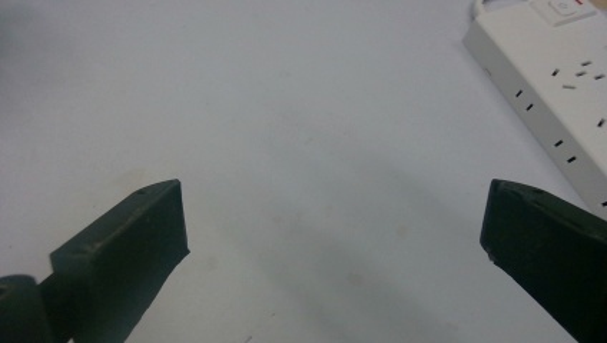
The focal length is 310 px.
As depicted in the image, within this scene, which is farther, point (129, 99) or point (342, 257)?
point (129, 99)

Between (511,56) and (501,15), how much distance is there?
0.137ft

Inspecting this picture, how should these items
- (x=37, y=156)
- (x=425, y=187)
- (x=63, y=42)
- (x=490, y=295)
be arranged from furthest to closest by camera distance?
(x=63, y=42)
(x=37, y=156)
(x=425, y=187)
(x=490, y=295)

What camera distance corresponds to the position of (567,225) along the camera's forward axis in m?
0.07

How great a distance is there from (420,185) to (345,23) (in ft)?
0.54

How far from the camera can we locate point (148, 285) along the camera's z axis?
74mm

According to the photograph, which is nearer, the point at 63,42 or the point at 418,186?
the point at 418,186

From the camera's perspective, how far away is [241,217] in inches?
8.10

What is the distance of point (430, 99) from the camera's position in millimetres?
239

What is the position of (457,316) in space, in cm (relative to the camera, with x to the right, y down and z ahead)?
(8.7, 8.2, 17.4)

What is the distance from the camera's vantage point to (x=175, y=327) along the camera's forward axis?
17.9 cm

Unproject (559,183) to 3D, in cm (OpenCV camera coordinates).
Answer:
(16.9, 0.8, 20.4)

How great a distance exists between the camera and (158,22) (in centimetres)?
29.4

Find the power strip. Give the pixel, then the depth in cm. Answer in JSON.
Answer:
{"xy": [551, 70], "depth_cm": 21.3}

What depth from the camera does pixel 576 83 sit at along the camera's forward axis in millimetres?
208

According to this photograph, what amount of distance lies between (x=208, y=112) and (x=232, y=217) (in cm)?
9.1

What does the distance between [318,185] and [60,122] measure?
21.4cm

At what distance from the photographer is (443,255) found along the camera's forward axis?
0.620 feet
